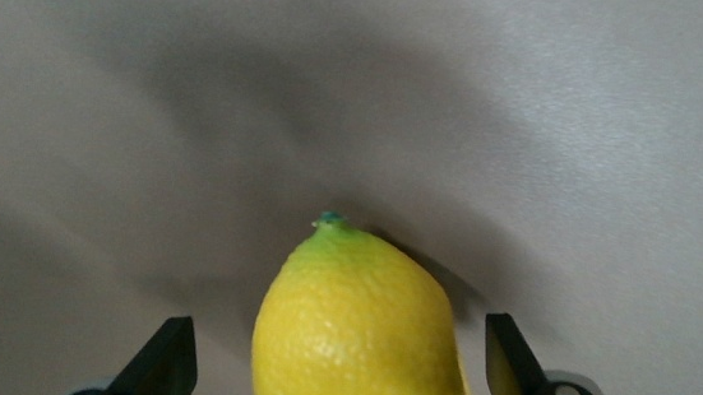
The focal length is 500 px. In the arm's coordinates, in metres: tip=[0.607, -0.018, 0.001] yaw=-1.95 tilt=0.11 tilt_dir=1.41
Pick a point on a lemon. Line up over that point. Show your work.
Lemon: at (352, 344)
Spot straight below the gripper: (341, 321)
Offset right in the picture ≈ 0.010 m
Offset up in the picture ≈ 0.017 m (measured in the arm's xy plane; from this camera angle, the point appears below the landing spot)
Picture right, in the arm's axes = (cos(yaw), sin(yaw)) = (cos(-1.95), sin(-1.95)) = (-0.370, -0.929)
Picture up, in the arm's axes = (-sin(yaw), cos(yaw)) = (0.929, -0.370)
Move = offset right × picture right + offset up × picture up = 0.010 × (-0.370, -0.929) + 0.017 × (0.929, -0.370) = (0.012, -0.016) m
Target = tip + move = (0.607, -0.018) + (0.012, -0.016) = (0.619, -0.034) m
Length of the move = √(0.012² + (-0.016)²) = 0.02000 m
Lined up before the move (within 0.02 m)? 0.02000 ≥ 0.02, so no
